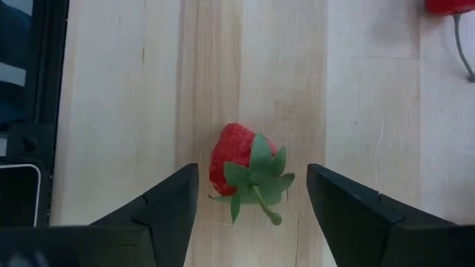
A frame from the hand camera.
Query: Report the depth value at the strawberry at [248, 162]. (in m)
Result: 0.091
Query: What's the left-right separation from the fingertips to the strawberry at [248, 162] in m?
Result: left by 0.006
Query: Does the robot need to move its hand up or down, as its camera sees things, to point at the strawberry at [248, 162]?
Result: up
